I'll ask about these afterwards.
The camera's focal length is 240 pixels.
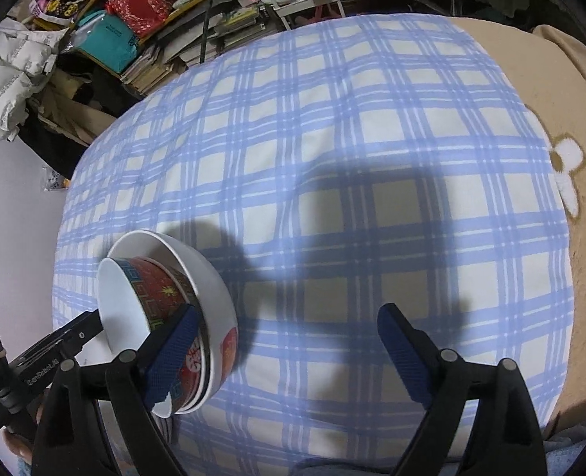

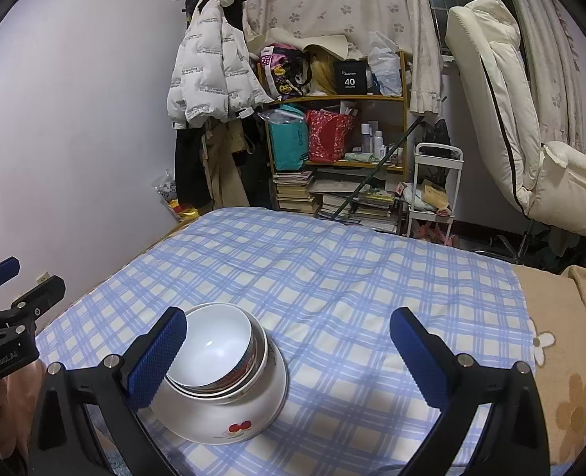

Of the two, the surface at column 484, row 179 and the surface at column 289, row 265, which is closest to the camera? surface at column 289, row 265
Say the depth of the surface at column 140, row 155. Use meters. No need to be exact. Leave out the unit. 1.10
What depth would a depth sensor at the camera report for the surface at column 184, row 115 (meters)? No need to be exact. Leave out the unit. 0.89
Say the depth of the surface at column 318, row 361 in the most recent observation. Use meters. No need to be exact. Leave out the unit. 0.29
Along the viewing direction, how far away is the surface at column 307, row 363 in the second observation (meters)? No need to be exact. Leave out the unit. 0.29
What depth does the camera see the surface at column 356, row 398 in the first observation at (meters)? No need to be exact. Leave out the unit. 0.13
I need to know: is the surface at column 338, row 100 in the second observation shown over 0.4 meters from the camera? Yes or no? yes
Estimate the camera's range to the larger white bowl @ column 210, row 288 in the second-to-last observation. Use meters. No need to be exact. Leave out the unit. 0.13
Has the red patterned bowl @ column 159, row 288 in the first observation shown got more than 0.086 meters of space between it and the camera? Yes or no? yes
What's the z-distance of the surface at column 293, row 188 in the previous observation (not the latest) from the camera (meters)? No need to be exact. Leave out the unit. 0.17
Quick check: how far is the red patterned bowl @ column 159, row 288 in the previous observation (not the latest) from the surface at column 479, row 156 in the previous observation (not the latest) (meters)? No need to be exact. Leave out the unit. 0.22
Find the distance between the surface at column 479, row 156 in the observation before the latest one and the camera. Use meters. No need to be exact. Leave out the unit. 0.12
